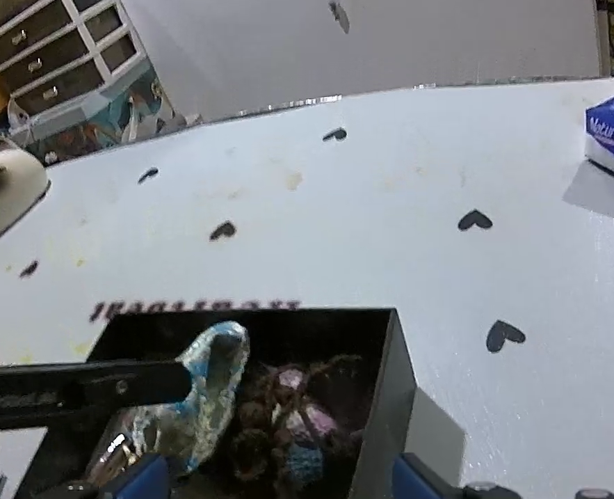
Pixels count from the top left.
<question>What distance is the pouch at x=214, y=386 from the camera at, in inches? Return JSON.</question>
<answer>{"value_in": 9.9}</answer>
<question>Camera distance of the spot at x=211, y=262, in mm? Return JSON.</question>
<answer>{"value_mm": 466}</answer>
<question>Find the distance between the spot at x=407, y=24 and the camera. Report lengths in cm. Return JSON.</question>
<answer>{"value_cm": 111.6}</answer>
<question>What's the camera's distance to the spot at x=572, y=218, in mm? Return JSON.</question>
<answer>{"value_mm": 363}</answer>
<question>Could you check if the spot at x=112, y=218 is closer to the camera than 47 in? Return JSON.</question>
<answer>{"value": true}</answer>
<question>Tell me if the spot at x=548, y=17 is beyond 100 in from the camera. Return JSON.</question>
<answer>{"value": false}</answer>
